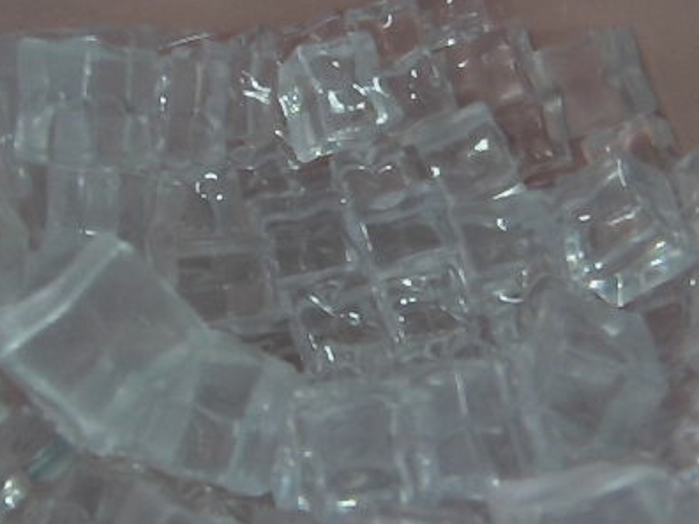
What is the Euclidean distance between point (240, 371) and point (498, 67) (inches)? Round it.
5 inches
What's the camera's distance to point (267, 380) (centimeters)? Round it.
14 centimeters
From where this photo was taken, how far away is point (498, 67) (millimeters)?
214 millimeters
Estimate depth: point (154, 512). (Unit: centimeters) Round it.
13 centimeters
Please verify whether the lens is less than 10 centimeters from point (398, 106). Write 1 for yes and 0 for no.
0
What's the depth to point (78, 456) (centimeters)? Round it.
13 centimeters
